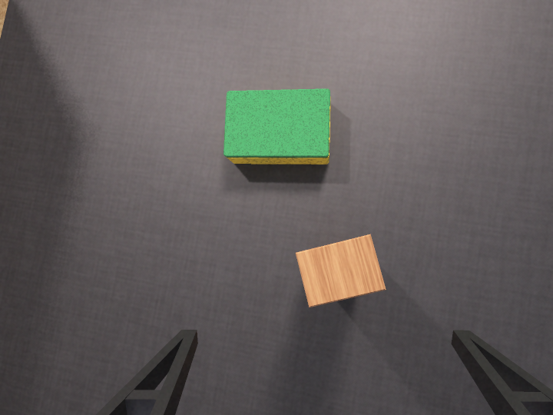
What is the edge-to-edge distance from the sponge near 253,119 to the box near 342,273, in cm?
about 8.3 cm

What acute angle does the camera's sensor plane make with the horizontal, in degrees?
about 10 deg

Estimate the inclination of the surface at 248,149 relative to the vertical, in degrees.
about 90 deg

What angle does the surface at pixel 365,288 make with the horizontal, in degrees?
about 1 deg

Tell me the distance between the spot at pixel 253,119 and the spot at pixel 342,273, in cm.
about 21.5 cm

